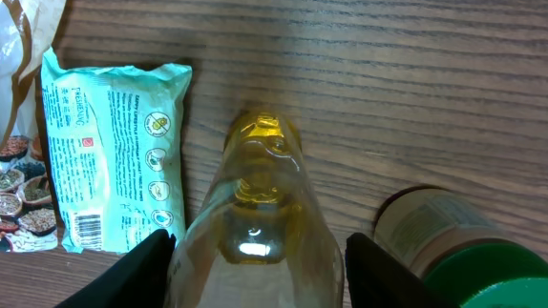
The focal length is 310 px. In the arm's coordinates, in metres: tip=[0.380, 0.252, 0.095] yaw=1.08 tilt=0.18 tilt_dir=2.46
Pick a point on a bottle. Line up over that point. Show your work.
Bottle: pixel (475, 268)
Spot straight below the gripper: (263, 150)
Offset right in the image: about 0.087 m
Offset up in the image: about -0.029 m
Image right, in the arm's axes = (cos(yaw), sin(yaw)) = (cos(1.08), sin(1.08)) = (0.471, 0.882)
Image up, in the arm's axes = (-sin(yaw), cos(yaw)) = (-0.882, 0.471)
Move = offset right * image right + offset up * image up = 0.087 * (0.471, 0.882) + (-0.029) * (-0.882, 0.471) = (0.067, 0.063) m
Target = tip + move = (0.380, 0.252) + (0.067, 0.063) = (0.447, 0.315) m
Distance to move = sqrt(0.067^2 + 0.063^2) = 0.092 m
Lined up to begin with (within 0.02 m)? 0.092 >= 0.02, so no
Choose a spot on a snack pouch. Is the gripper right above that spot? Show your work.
Snack pouch: pixel (113, 106)
Spot straight below the gripper: (263, 150)
Offset right in the image: about -0.077 m
Offset up in the image: about 0.031 m
Image right, in the arm's axes = (cos(yaw), sin(yaw)) = (cos(1.08), sin(1.08)) = (0.471, 0.882)
Image up, in the arm's axes = (-sin(yaw), cos(yaw)) = (-0.882, 0.471)
Move = offset right * image right + offset up * image up = -0.077 * (0.471, 0.882) + 0.031 * (-0.882, 0.471) = (-0.064, -0.053) m
Target = tip + move = (0.380, 0.252) + (-0.064, -0.053) = (0.316, 0.199) m
Distance to move = sqrt((-0.064)^2 + (-0.053)^2) = 0.083 m
Lined up (within 0.02 m)? 0.083 >= 0.02, so no
